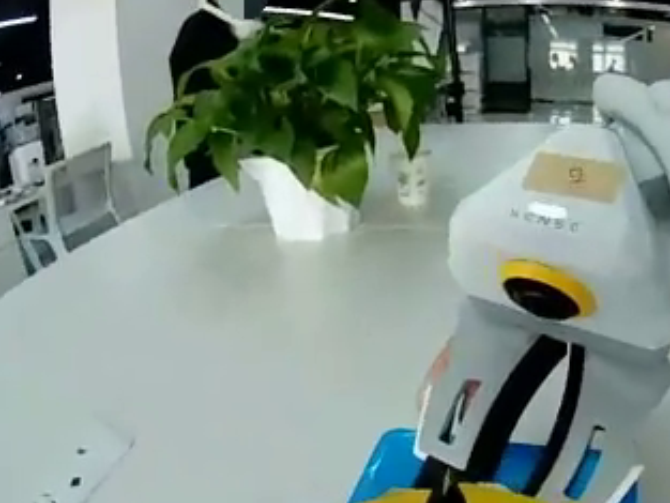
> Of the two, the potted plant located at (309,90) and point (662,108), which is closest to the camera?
point (662,108)
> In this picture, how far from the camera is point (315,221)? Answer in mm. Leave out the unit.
632
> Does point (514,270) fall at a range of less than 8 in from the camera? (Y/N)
Y
